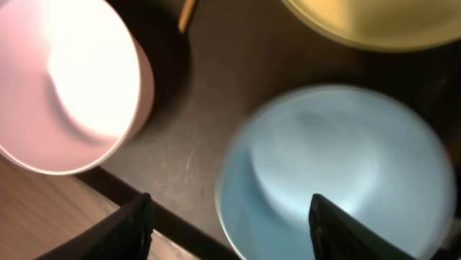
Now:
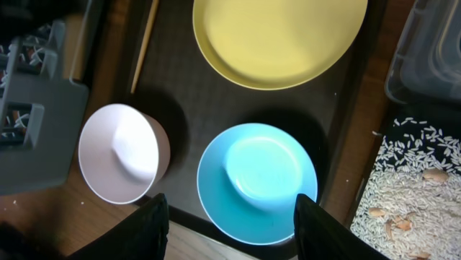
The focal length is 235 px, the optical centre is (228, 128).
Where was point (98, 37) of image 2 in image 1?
out of view
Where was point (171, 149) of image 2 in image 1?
[155, 100]
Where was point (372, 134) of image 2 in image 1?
out of view
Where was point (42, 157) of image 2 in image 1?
out of view
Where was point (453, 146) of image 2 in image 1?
out of view
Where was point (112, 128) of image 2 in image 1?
[53, 37]
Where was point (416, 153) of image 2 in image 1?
out of view
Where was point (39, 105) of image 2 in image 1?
out of view
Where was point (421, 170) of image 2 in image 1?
out of view
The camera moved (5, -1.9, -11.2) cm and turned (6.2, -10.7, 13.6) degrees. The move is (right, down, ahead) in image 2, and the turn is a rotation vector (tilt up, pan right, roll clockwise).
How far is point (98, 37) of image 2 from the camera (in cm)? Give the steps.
Match in image 1: out of view, so can't triangulate
Depth by eye ≈ 34.5 cm
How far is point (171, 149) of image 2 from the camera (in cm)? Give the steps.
Match in image 1: (155, 100)
Lens distortion: small
Corrected for the turn = (155, 100) rotated by (-6.2, 10.7, -13.6) degrees = (199, 138)
Disparity in x = 199 - 171 = 28 px
Pixels from centre = 199 - 228 = -29 px
Depth = (focal length · move right - pixels from centre · move ahead) / disparity = (235 · 5 - (-29) · (-11.2)) / 28 = (1175 - 324.8) / 28 = 850.2 / 28 = 30.4 cm
